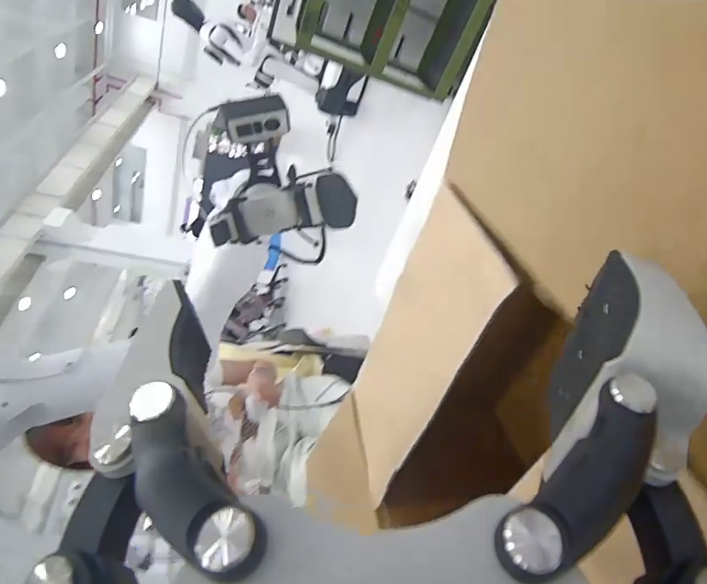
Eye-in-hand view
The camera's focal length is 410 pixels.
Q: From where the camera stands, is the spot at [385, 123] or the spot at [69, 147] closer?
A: Pretty sure it's the spot at [385, 123].
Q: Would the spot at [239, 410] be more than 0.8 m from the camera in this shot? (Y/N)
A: Y.
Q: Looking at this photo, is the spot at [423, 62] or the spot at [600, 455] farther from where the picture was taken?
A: It's the spot at [423, 62].
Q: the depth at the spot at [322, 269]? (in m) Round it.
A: Around 3.3 m.
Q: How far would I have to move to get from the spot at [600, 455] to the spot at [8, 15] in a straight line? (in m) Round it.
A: roughly 6.6 m
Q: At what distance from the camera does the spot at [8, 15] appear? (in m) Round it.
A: It's roughly 4.4 m from the lens.
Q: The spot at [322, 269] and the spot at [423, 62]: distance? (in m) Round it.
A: About 1.8 m apart.
